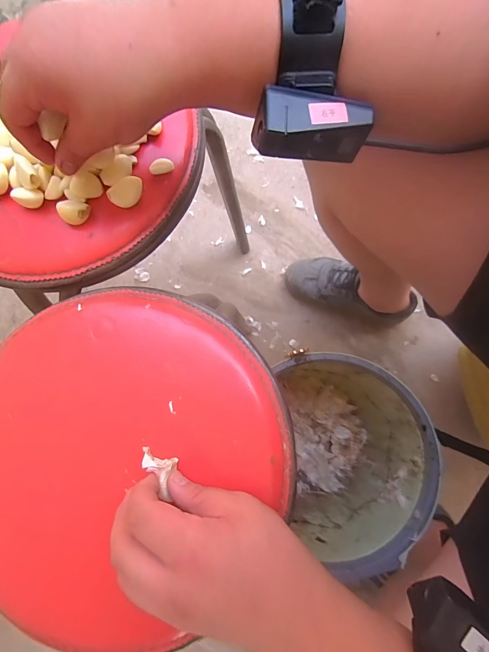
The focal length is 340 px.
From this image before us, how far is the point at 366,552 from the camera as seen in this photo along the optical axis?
412 millimetres

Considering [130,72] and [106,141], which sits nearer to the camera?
[130,72]

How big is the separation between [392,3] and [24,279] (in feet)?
1.083

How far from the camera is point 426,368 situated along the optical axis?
2.315 ft

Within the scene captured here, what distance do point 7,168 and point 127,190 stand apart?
0.375 feet

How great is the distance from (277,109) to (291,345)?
0.546m

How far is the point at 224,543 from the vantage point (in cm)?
19.5

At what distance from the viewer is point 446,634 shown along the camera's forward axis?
7.46 inches

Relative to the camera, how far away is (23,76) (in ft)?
0.658

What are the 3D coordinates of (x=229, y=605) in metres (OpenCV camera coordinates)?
(-0.009, 0.155, 0.182)

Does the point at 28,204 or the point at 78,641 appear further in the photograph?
the point at 28,204

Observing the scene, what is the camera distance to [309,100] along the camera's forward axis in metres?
0.205

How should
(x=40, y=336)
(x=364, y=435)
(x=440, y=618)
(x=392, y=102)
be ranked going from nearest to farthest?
(x=440, y=618), (x=392, y=102), (x=40, y=336), (x=364, y=435)

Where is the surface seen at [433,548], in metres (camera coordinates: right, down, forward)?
(0.251, 0.298, 0.453)

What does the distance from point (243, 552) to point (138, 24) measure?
1.017 feet

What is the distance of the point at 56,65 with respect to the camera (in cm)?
19.4

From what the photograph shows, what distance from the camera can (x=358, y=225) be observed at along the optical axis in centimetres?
35.1

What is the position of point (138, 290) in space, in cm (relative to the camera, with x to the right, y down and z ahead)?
(-9.5, -3.1, 29.8)

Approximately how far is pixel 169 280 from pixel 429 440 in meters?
0.567

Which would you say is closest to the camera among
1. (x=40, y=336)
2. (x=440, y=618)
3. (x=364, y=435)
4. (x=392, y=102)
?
(x=440, y=618)

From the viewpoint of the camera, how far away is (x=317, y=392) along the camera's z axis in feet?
2.026

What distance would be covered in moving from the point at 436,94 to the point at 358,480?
0.541m

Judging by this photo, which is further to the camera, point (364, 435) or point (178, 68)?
point (364, 435)
